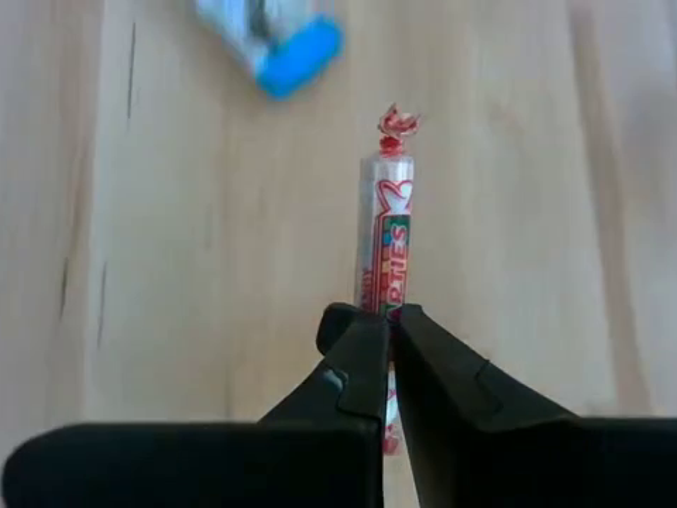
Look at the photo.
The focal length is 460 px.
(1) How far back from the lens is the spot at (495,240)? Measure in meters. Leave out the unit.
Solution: 0.160
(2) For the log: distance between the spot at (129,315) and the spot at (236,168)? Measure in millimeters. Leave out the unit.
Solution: 59
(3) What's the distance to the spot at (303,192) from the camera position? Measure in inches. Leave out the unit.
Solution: 6.3
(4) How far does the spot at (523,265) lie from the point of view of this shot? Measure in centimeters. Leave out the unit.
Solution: 15.9
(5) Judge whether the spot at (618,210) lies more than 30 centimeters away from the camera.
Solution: no
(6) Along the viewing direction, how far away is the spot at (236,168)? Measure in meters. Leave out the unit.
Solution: 0.160
